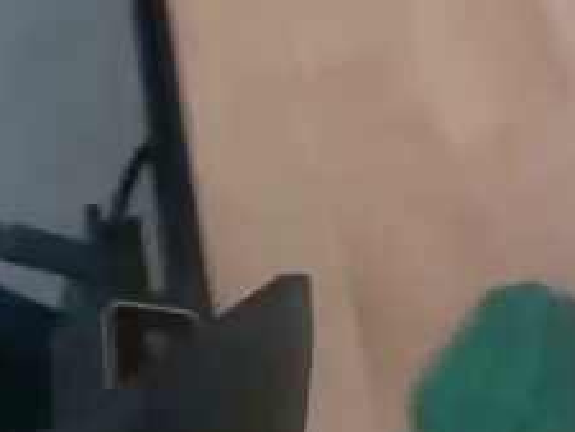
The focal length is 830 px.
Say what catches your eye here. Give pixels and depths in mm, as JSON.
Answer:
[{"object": "pepper", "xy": [507, 389], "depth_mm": 204}]

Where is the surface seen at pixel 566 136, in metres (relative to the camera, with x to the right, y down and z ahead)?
(0.088, -0.025, 0.252)

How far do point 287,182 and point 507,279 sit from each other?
9.6cm

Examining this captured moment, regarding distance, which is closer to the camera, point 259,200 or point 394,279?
point 394,279

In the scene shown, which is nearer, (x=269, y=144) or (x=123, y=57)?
(x=269, y=144)

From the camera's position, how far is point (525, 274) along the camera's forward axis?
9.86 inches

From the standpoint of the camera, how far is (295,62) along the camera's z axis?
0.325m

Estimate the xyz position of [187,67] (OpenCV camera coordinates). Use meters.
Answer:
(-0.041, -0.063, 0.358)

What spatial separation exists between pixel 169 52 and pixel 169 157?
4.9cm

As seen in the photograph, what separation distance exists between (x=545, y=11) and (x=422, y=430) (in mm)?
144

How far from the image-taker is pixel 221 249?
32.4 cm

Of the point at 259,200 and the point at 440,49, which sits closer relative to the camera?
the point at 440,49

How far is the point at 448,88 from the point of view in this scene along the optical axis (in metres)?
0.282

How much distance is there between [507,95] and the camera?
0.878ft

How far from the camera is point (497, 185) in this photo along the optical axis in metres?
0.263

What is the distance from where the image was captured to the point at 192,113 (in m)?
0.350

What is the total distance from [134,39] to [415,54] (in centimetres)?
15.5

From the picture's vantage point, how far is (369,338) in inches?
10.94
